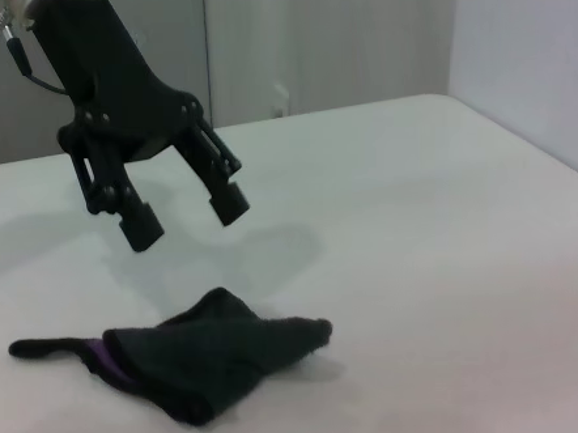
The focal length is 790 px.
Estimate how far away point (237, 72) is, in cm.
187.0
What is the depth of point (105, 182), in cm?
42.0
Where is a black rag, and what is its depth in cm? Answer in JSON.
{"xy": [198, 363], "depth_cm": 44.6}
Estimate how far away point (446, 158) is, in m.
0.706
